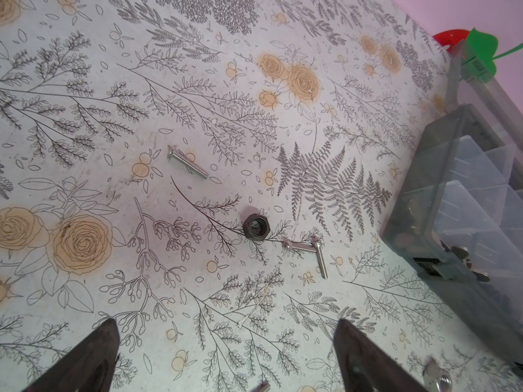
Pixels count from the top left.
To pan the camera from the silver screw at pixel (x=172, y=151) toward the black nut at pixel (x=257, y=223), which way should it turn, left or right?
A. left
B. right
B
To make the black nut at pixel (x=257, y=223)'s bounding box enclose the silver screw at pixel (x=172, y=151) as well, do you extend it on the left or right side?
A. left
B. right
A
